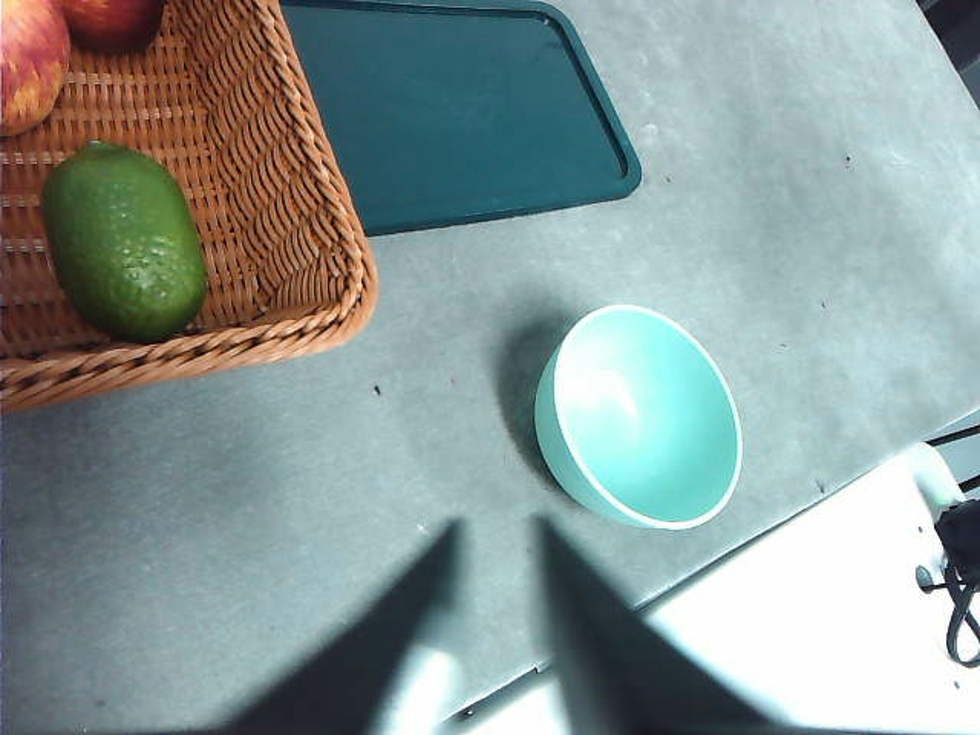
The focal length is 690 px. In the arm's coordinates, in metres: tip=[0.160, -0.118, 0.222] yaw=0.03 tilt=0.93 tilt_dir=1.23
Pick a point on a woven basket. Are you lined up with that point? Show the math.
Woven basket: at (216, 100)
Where the gripper would land if lowered straight down: (288, 652)
Error right in the picture ≈ -0.074 m
Error up in the picture ≈ 0.246 m
Picture right, in the arm's axes = (cos(yaw), sin(yaw)) = (cos(0.03), sin(0.03)) = (1.000, 0.030)
Picture up, in the arm's axes = (-sin(yaw), cos(yaw)) = (-0.030, 1.000)
Move = error right · picture right + error up · picture up = -0.074 · (1.000, 0.030) + 0.246 · (-0.030, 1.000) = (-0.081, 0.244) m
Target = tip + move = (0.160, -0.118) + (-0.081, 0.244) = (0.079, 0.126) m
Distance to move = √((-0.081)² + 0.244²) = 0.257 m
Lined up (within 0.02 m)? 0.257 ≥ 0.02, so no
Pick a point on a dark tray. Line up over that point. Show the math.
Dark tray: at (467, 111)
Where the gripper would land if lowered straight down: (288, 652)
Error right in the picture ≈ 0.067 m
Error up in the picture ≈ 0.323 m
Picture right, in the arm's axes = (cos(yaw), sin(yaw)) = (cos(0.03), sin(0.03)) = (1.000, 0.030)
Picture up, in the arm's axes = (-sin(yaw), cos(yaw)) = (-0.030, 1.000)
Move = error right · picture right + error up · picture up = 0.067 · (1.000, 0.030) + 0.323 · (-0.030, 1.000) = (0.057, 0.325) m
Target = tip + move = (0.160, -0.118) + (0.057, 0.325) = (0.217, 0.207) m
Distance to move = √(0.057² + 0.325²) = 0.330 m
Lined up to begin with (within 0.02 m)? 0.330 ≥ 0.02, so no
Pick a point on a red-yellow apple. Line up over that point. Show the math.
Red-yellow apple: at (35, 45)
Where the gripper would land if lowered straight down: (288, 652)
Error right in the picture ≈ -0.136 m
Error up in the picture ≈ 0.201 m
Picture right, in the arm's axes = (cos(yaw), sin(yaw)) = (cos(0.03), sin(0.03)) = (1.000, 0.030)
Picture up, in the arm's axes = (-sin(yaw), cos(yaw)) = (-0.030, 1.000)
Move = error right · picture right + error up · picture up = -0.136 · (1.000, 0.030) + 0.201 · (-0.030, 1.000) = (-0.142, 0.197) m
Target = tip + move = (0.160, -0.118) + (-0.142, 0.197) = (0.018, 0.079) m
Distance to move = √((-0.142)² + 0.197²) = 0.243 m
Lined up to begin with (within 0.02 m)? 0.243 ≥ 0.02, so no
